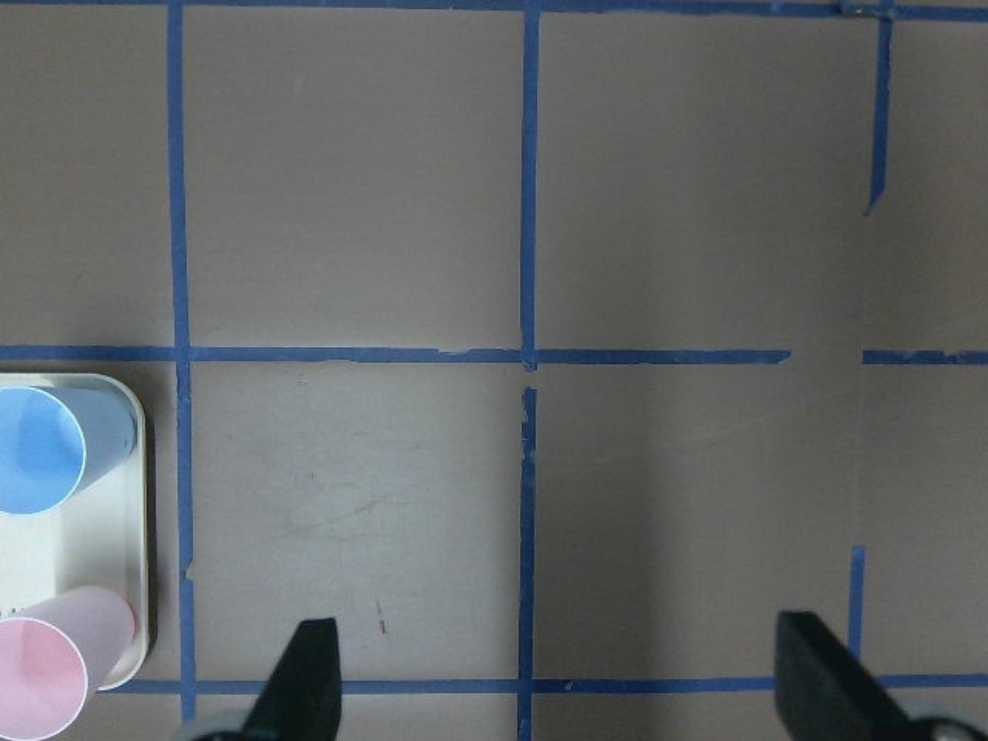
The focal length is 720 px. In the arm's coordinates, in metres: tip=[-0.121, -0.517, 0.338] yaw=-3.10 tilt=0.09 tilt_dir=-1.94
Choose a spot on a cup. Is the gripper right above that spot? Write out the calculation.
Cup: at (64, 436)
Spot straight below the gripper: (503, 440)
Gap right in the image: about -0.299 m
Gap up in the image: about 0.012 m
Image right, in the arm's axes = (cos(yaw), sin(yaw)) = (cos(-3.10), sin(-3.10)) = (-0.999, -0.042)
Image up, in the arm's axes = (-sin(yaw), cos(yaw)) = (0.042, -0.999)
Move = gap right * image right + gap up * image up = -0.299 * (-0.999, -0.042) + 0.012 * (0.042, -0.999) = (0.299, 0.001) m
Goal = tip + move = (-0.121, -0.517) + (0.299, 0.001) = (0.178, -0.516) m
Distance to move = sqrt(0.299^2 + 0.001^2) = 0.299 m
Lined up (within 0.02 m)? 0.299 >= 0.02, so no
